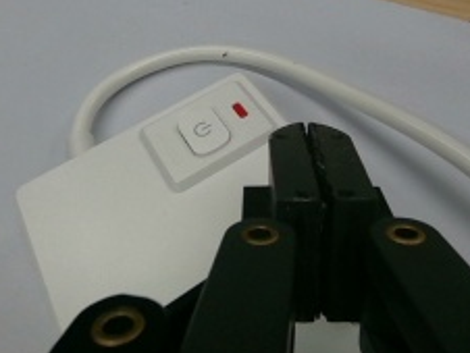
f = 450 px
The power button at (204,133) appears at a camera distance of 14.4cm.
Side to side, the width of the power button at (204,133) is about 1.2cm.
